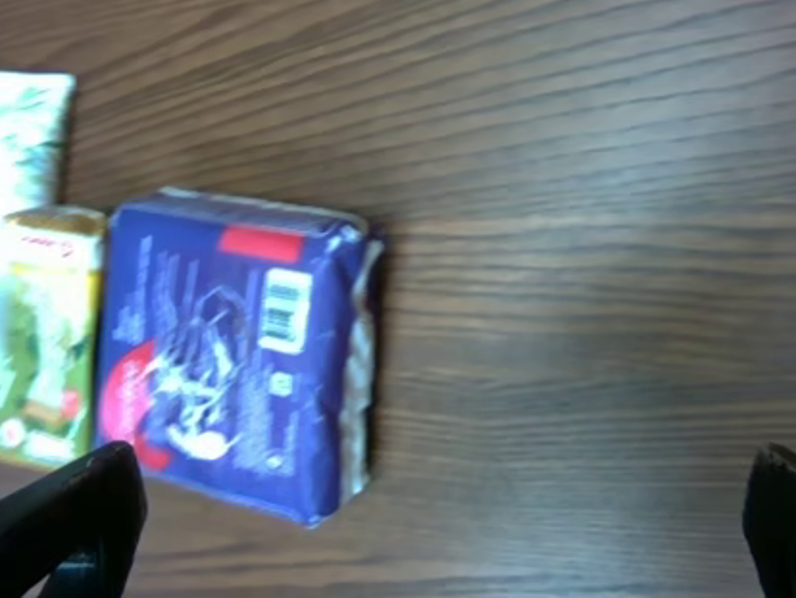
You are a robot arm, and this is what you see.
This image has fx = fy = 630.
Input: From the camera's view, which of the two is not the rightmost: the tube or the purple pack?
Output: the tube
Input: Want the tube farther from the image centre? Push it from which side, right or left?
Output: right
